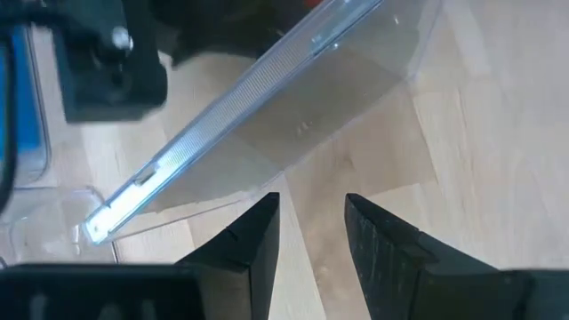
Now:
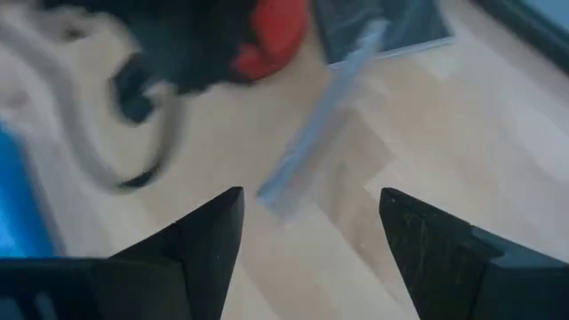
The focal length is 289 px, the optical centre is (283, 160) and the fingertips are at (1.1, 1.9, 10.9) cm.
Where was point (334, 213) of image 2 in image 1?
[306, 219]
